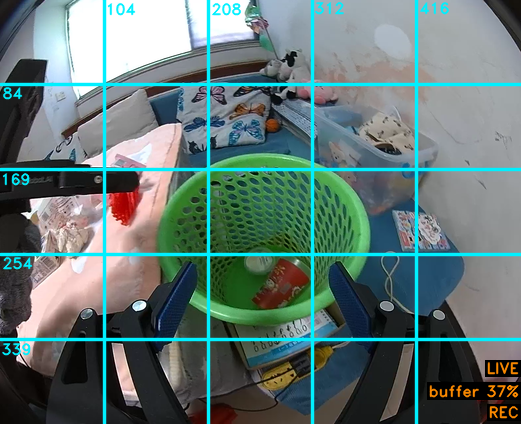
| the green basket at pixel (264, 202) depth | 39.0 cm |
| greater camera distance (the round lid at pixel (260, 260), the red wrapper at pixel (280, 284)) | the round lid |
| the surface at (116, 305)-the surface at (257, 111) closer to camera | the surface at (116, 305) |
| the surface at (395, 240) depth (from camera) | 52.0 cm |
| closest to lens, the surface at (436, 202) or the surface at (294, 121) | the surface at (436, 202) |
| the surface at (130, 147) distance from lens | 50.8 cm |
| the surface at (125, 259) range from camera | 21.4 cm |
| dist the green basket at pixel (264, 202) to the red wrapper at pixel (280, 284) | 15.8 cm |
